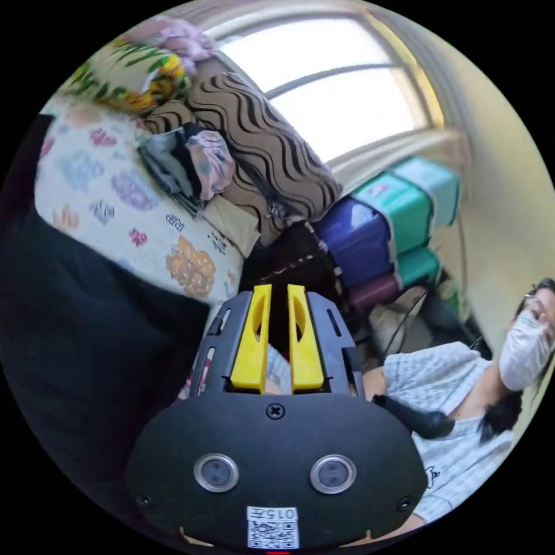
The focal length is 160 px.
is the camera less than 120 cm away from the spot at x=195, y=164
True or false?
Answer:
True
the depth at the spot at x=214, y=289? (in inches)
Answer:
27.7
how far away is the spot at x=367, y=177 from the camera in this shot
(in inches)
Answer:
44.8
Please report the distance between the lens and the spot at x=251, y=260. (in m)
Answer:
1.249
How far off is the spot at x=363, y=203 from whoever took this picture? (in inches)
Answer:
41.9
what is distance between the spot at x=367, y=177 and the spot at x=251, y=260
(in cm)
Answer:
121.8
